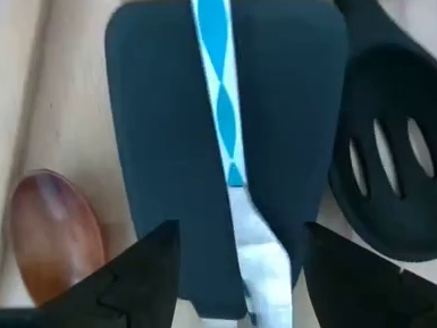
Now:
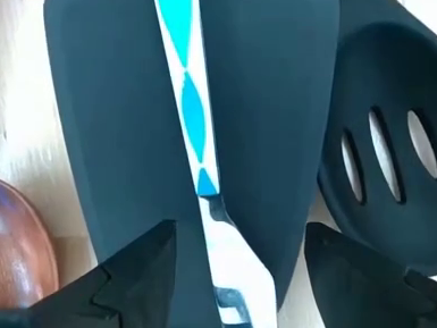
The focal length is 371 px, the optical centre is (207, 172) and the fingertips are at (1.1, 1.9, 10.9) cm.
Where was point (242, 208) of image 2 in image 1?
[265, 195]
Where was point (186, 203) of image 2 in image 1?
[216, 193]
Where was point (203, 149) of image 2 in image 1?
[234, 147]
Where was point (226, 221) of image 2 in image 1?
[251, 207]
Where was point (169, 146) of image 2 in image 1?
[203, 146]
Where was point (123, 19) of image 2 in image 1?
[169, 45]
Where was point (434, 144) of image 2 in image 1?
[430, 147]
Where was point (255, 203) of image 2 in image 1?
[276, 192]
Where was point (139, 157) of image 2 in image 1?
[178, 154]
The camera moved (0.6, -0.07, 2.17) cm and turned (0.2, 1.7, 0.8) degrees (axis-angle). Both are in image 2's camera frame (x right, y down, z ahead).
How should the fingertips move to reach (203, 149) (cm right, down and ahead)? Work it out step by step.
In image 1: (234, 147)
Lens distortion: small
Corrected for the turn = (234, 147) rotated by (-0.2, -1.7, -0.8) degrees = (223, 148)
Parallax in x = 223 - 203 = 20 px
Pixels from centre = 223 - 207 = 16 px
Depth = (focal length · move right - pixels from centre · move ahead) / parallax = (371 · 0.6 - 16 · 2.17) / 20 = (222.6 - 34.72) / 20 = 187.88 / 20 = 9.4 cm
Right of the camera = (x - centre x) · depth / focal length = (203 - 207) · 9.4 / 371 = -0.1 cm
Down from the camera = (y - centre y) · depth / focal length = (149 - 172) · 9.4 / 371 = -0.6 cm
Offset = (right, down, depth) - fingertips = (-0.1, -0.6, 9.4) - (1.1, 1.9, 10.9) = (-1.2, -2.5, -1.5) cm
Between the fingers? no
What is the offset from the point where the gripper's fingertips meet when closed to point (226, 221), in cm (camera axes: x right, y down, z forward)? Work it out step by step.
In image 1: (251, 207)
Lens distortion: small
Corrected for the turn = (251, 207) rotated by (-0.2, -1.7, -0.8) degrees = (240, 208)
Parallax in x = 240 - 226 = 14 px
Pixels from centre = 240 - 207 = 33 px
Depth = (focal length · move right - pixels from centre · move ahead) / parallax = (371 · 0.6 - 33 · 2.17) / 14 = (222.6 - 71.61) / 14 = 150.99 / 14 = 10.8 cm
Right of the camera = (x - centre x) · depth / focal length = (226 - 207) · 10.8 / 371 = 0.6 cm
Down from the camera = (y - centre y) · depth / focal length = (221 - 172) · 10.8 / 371 = 1.4 cm
Offset = (right, down, depth) - fingertips = (0.6, 1.4, 10.8) - (1.1, 1.9, 10.9) = (-0.5, -0.5, -0.1) cm
Between the fingers? yes
